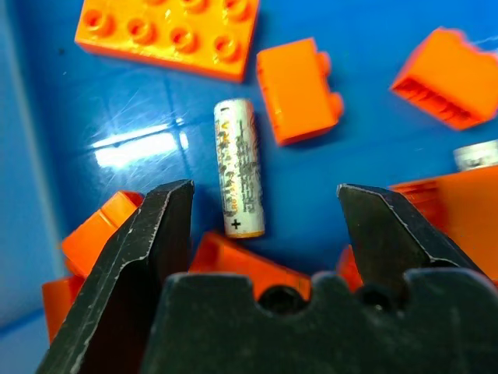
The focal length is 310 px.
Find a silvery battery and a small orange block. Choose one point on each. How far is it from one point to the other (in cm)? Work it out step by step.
Silvery battery: pixel (239, 167), depth ~ 10.0 cm
Small orange block: pixel (298, 89), depth ~ 9.9 cm
Difference in the image plane ~ 3.2 cm
Depth difference = 10.0 - 9.9 = 0.1 cm
Total distance = sqrt(difference in the image plane**2 + depth difference**2) = sqrt(3.2**2 + 0.1**2) = 3.2 cm
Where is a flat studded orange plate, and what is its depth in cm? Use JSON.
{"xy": [167, 30], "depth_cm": 10.5}
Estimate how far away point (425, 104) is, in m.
0.109
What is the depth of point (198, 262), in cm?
9.8
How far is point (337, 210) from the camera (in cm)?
10.8
